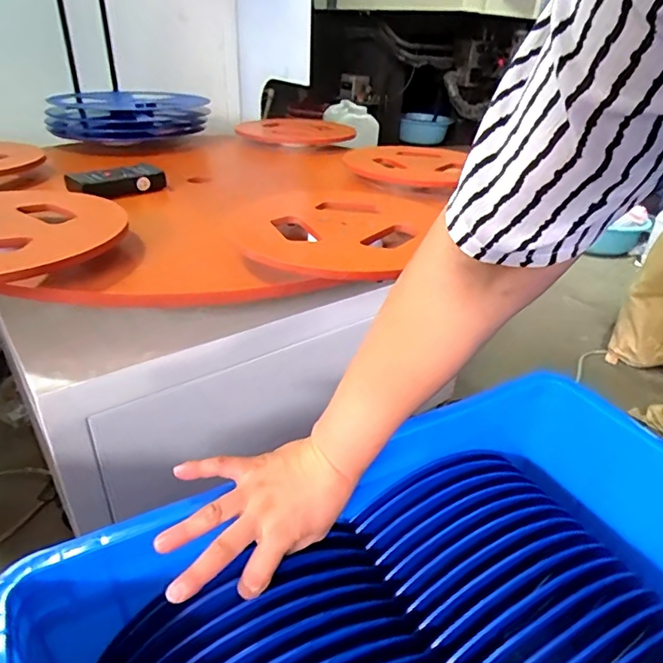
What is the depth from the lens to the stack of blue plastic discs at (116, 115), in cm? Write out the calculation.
Opposite edges: (45, 117), (208, 117)
Physical span across the line of sight ≈ 35.1 cm
Apparent span = 208 - 45 = 163 px
Focal length ≈ 510 px
Depth = focal length × physical span / apparent span = 510 × 35.1 / 163 = 109.8 cm
